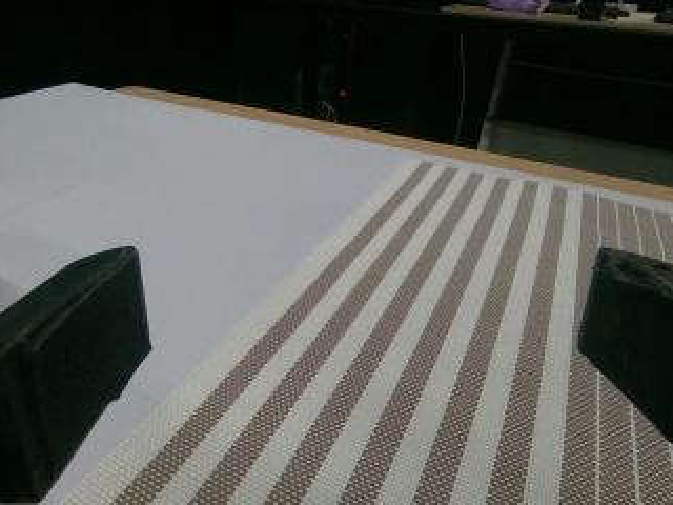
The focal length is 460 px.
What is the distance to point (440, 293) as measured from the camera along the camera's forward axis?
0.258 m

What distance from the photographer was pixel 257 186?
0.370 metres

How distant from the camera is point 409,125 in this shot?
6.022ft

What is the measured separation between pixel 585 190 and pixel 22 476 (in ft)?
1.353

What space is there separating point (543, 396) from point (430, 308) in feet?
0.227

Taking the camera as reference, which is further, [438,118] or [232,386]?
[438,118]

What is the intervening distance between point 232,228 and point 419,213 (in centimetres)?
13.4

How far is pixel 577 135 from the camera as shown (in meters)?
1.471

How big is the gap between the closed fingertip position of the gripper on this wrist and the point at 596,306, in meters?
0.050

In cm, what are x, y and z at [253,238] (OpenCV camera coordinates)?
(-5.5, -0.9, 30.1)

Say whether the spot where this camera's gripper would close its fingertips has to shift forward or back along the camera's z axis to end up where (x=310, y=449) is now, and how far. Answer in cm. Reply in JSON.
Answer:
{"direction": "forward", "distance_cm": 6.0}

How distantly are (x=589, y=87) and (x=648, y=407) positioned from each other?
5.304ft

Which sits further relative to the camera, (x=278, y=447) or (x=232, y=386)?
(x=232, y=386)

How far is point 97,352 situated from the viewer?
7.6 centimetres

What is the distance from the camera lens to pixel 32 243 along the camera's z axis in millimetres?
284

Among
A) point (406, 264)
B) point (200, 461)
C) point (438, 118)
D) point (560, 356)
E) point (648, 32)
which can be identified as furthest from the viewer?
point (438, 118)

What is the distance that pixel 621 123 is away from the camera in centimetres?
140.4

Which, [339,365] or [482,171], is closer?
[339,365]

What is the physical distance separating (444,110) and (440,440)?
1.677 meters

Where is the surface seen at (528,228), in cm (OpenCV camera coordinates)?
(13.4, -1.7, 32.3)

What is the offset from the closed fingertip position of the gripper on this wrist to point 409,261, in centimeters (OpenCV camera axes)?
(3.8, -0.1, 17.0)

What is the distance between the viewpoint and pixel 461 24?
3.747ft

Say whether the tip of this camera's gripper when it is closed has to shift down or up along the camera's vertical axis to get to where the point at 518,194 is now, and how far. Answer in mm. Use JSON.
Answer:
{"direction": "up", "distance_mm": 53}

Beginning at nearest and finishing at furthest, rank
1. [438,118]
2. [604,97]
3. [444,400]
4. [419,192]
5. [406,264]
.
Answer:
1. [444,400]
2. [406,264]
3. [419,192]
4. [604,97]
5. [438,118]

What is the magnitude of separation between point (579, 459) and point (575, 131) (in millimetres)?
1549

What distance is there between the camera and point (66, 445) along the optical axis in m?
0.068

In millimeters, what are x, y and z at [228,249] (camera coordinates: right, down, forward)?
(-69, -2, 288)
